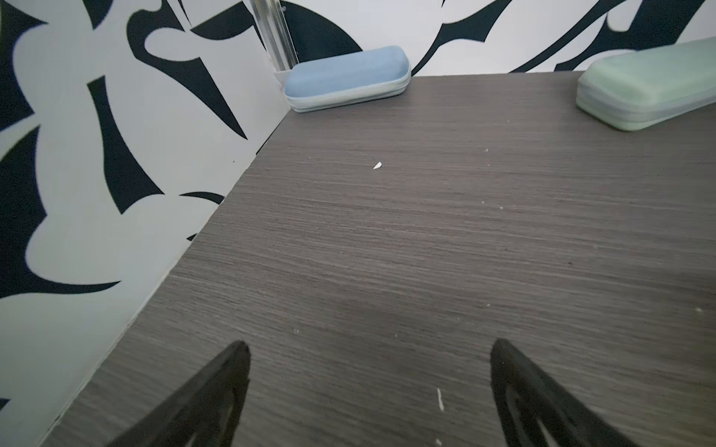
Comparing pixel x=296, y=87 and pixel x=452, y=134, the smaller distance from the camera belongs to pixel x=452, y=134.
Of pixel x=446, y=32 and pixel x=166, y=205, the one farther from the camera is pixel x=446, y=32.
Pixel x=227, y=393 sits 0.081 m from the camera.
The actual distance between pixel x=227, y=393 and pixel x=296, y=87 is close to 0.364 m.
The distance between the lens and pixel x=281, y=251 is 0.224 m.
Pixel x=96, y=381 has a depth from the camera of 0.179 m.
